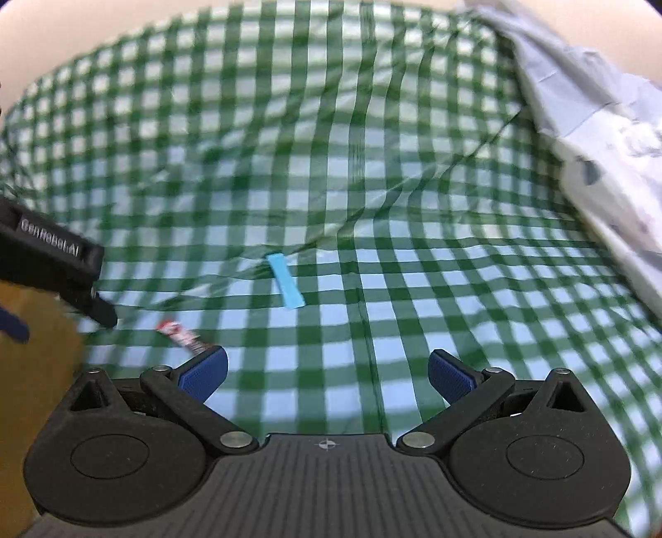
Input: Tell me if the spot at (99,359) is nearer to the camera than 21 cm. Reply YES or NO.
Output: NO.
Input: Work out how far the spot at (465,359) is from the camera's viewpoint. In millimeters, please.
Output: 292 mm.
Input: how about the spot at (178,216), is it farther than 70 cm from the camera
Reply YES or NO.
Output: NO.
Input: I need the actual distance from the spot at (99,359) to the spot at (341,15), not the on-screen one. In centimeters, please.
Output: 64.7 cm.
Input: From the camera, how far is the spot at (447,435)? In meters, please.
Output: 0.058 m.
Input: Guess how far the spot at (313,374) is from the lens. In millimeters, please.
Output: 292 mm.
